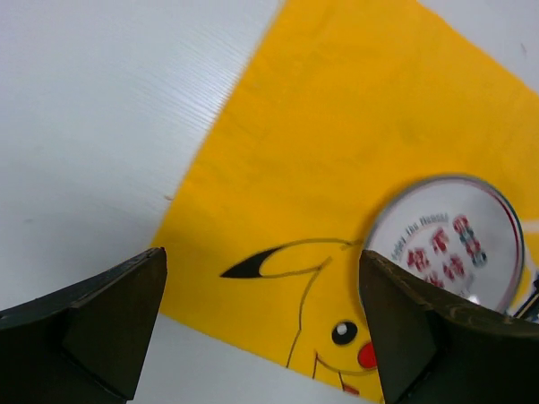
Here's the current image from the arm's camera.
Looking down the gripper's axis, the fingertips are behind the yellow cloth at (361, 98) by 228 mm.
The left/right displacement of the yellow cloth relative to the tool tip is 90 mm to the right.
